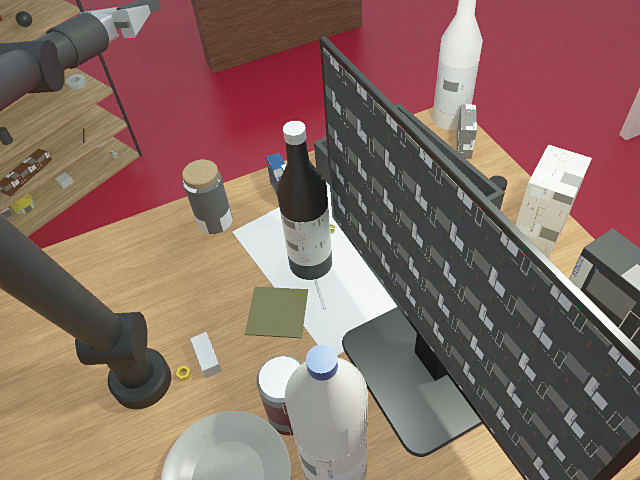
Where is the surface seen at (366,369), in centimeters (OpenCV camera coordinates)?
(7.0, 19.4, 86.5)

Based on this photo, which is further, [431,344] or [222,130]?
[222,130]

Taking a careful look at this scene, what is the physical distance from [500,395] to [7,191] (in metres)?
1.81

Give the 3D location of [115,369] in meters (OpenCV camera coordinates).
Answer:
(-0.282, 0.179, 0.797)

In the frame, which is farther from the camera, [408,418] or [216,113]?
[216,113]

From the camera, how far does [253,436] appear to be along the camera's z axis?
813 mm

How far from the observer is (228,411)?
827 mm

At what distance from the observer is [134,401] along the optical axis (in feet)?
2.74

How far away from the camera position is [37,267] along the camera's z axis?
0.55 meters

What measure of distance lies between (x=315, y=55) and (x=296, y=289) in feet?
6.22

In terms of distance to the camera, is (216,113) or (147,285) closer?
(147,285)

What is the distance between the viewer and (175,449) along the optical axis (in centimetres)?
79.9

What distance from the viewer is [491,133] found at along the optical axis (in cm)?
222.6

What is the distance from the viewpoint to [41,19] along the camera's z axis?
5.808 feet

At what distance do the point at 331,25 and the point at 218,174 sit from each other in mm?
1917

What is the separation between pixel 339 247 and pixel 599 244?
1.416ft

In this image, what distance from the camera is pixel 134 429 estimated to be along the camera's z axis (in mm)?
841
